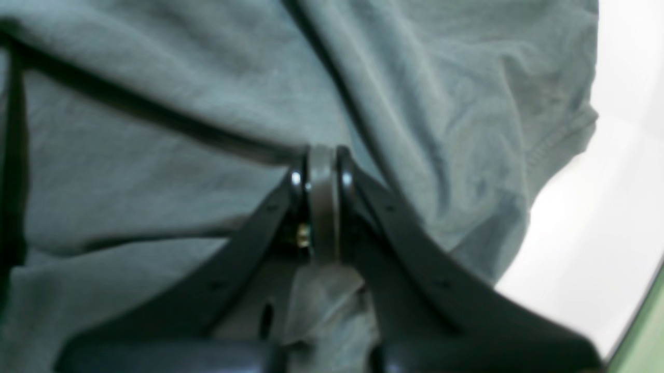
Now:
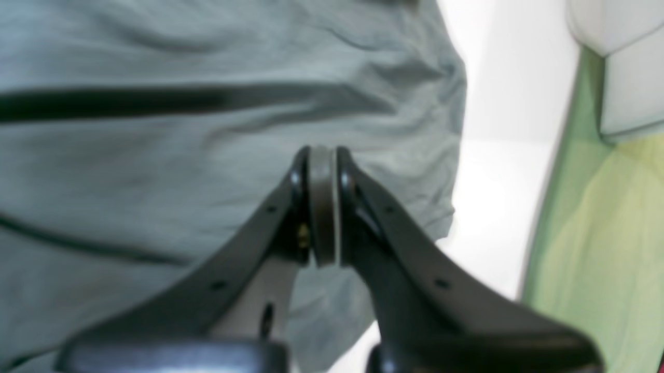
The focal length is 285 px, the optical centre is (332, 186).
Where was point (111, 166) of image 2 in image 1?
[253, 52]
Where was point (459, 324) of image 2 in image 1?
on the gripper
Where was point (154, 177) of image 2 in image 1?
[296, 80]
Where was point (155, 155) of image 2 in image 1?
[302, 52]
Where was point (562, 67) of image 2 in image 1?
out of view
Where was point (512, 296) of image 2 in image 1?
[628, 324]
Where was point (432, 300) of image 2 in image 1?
on the gripper
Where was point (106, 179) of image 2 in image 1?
[244, 67]
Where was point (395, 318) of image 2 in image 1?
on the gripper
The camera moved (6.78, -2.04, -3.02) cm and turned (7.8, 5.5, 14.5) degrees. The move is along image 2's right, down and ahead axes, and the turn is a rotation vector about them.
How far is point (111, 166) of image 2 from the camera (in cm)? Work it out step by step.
Same point in image 1: (253, 52)
Lens distortion: small
With the camera's turn undone = (253, 52) rotated by (-7.8, -5.5, -14.5) degrees = (201, 119)
Parallax in x = 201 - 111 = 90 px
Pixels from centre = 201 - 332 = -131 px
Depth = (focal length · move right - pixels from centre · move ahead) / parallax = (285 · 6.78 - (-131) · (-3.02)) / 90 = (1932.3 - 395.62) / 90 = 1536.68 / 90 = 17.1 cm
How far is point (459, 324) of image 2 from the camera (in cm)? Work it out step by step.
Same point in image 1: it moves with the camera, so can't triangulate
Depth by eye ≈ 4.8 cm
